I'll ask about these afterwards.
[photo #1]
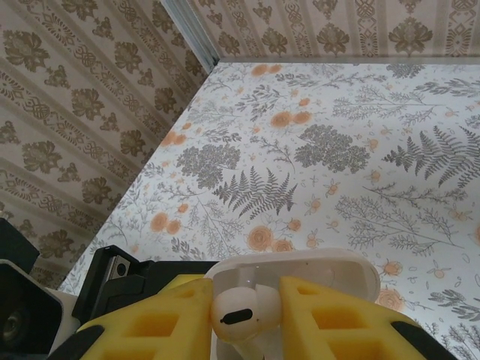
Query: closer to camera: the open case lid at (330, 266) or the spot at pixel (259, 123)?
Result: the open case lid at (330, 266)
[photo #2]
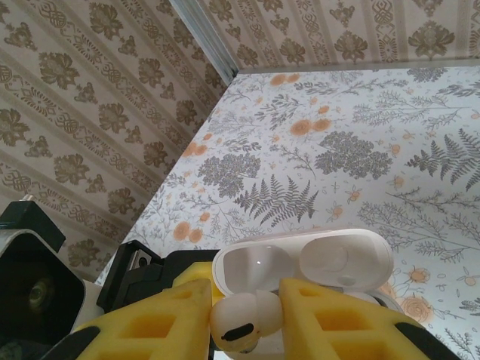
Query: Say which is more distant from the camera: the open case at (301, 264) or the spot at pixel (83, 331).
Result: the open case at (301, 264)
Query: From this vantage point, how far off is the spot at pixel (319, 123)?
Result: 55.1 cm
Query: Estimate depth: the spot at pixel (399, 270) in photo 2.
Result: 35.4 cm
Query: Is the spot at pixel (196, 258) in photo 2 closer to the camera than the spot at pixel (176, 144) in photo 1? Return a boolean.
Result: true
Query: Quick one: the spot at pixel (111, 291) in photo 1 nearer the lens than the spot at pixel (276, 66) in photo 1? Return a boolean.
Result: true
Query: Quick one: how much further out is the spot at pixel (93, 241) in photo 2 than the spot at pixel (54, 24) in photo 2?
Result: 13.9 cm
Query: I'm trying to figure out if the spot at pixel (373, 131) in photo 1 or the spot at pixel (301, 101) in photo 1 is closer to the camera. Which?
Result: the spot at pixel (373, 131) in photo 1
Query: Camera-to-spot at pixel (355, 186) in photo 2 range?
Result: 44.5 cm
